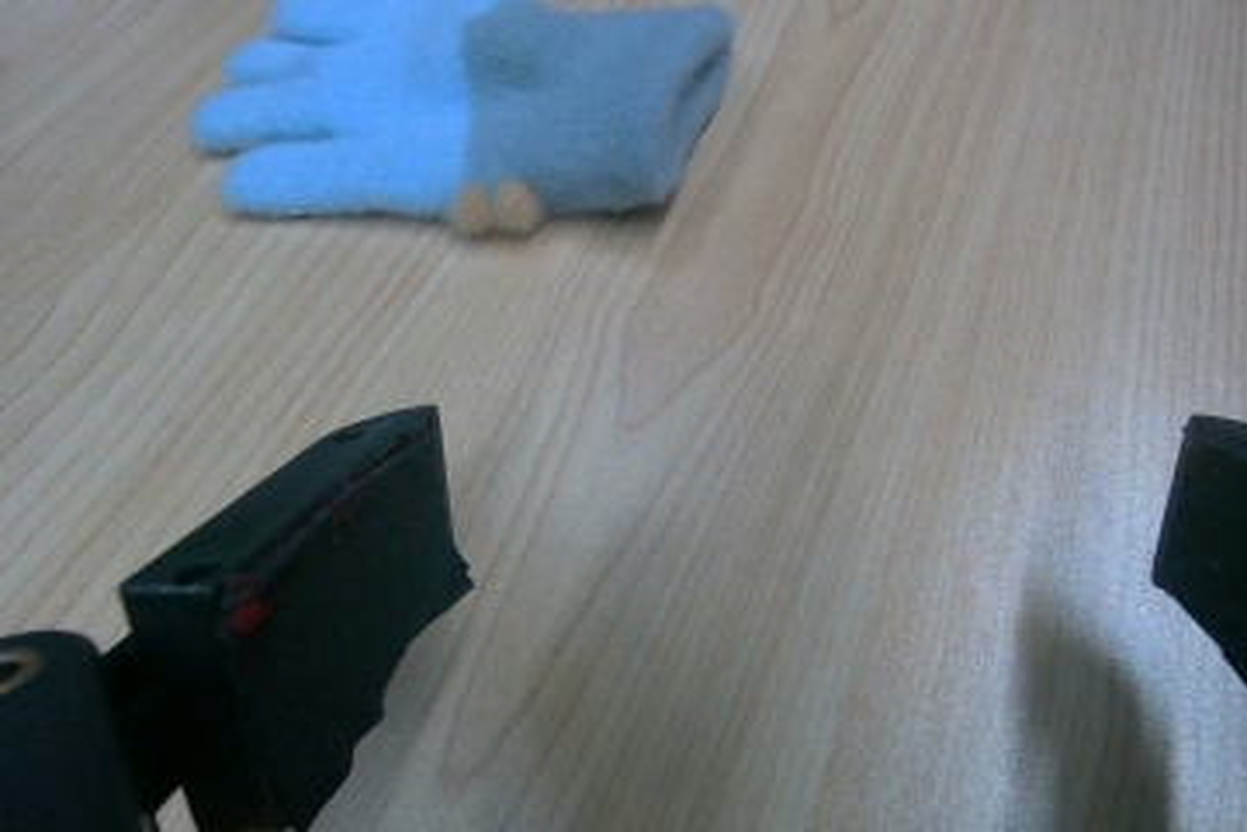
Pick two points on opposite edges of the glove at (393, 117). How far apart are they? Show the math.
Actual size ≈ 12.5 cm
Edges: (195, 117), (708, 117)
Apparent size = 708 - 195 = 513 px
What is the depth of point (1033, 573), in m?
0.113
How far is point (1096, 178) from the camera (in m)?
0.156
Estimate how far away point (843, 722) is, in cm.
10.3
